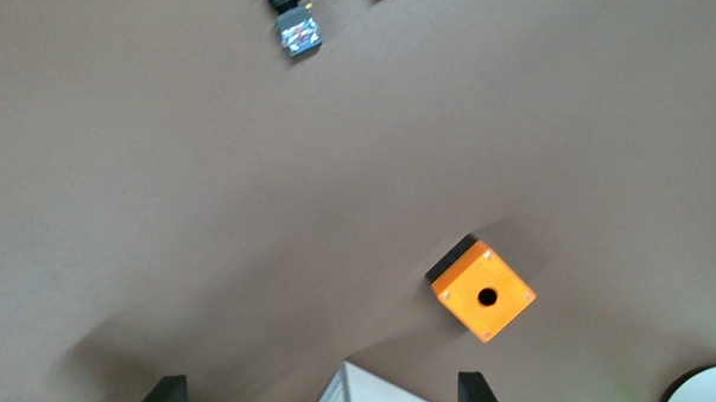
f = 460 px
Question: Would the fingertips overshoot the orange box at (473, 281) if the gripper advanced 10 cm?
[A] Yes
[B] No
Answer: [B] No

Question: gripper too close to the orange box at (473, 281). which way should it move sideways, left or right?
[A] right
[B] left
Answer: [B] left

